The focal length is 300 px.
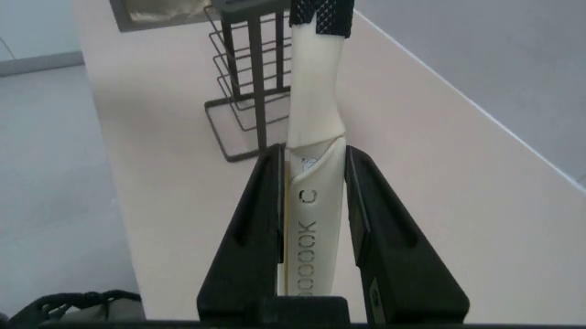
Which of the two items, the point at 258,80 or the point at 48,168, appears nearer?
the point at 258,80

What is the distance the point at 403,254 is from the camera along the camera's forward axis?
0.075 metres

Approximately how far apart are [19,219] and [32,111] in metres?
0.642

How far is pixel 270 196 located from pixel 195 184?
30.9 centimetres

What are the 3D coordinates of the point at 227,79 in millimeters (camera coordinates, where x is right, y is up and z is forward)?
(-112, 148, 530)

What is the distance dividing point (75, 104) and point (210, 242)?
1.623m

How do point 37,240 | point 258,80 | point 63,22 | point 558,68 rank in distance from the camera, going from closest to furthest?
point 258,80 → point 558,68 → point 37,240 → point 63,22

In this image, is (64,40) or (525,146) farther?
(64,40)

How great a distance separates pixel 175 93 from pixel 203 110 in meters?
0.062

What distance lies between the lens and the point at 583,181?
415 mm

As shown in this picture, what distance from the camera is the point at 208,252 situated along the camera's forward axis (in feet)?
1.074

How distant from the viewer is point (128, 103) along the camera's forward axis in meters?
0.457

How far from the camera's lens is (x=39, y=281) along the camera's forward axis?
1021 millimetres

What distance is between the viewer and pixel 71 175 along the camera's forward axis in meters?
1.276

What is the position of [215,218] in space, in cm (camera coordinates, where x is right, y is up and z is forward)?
(-8.9, -6.6, 35.4)

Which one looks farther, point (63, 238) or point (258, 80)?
point (63, 238)

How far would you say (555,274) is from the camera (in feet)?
1.219

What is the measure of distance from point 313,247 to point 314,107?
0.057 meters

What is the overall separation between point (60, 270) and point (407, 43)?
129.8 centimetres

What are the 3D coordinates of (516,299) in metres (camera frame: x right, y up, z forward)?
(0.264, -0.159, 0.345)

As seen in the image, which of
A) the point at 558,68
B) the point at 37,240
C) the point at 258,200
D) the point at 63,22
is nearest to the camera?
the point at 258,200

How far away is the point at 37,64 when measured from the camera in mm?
1621

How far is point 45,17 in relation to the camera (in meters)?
1.485
